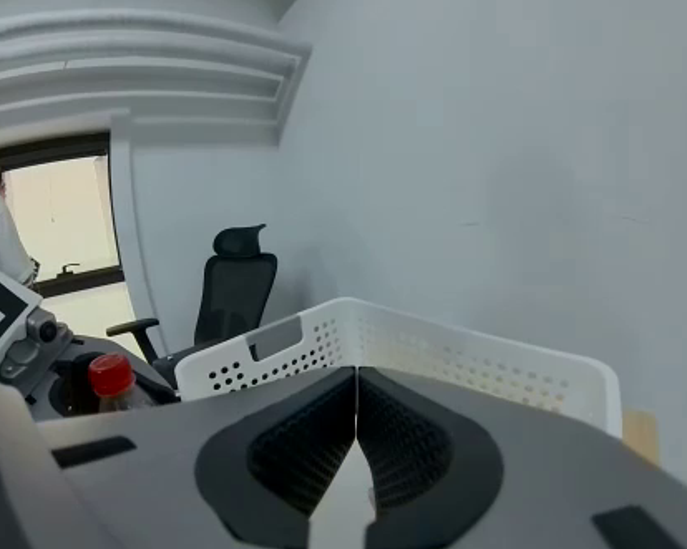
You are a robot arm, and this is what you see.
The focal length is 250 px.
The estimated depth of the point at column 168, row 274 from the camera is 1.198 meters.
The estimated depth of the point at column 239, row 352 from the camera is 0.294 meters.
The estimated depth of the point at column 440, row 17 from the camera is 0.507 meters.
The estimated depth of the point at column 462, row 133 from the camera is 0.616 meters.
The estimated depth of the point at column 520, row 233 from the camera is 0.582 meters.
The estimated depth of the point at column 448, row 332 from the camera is 0.261 meters.
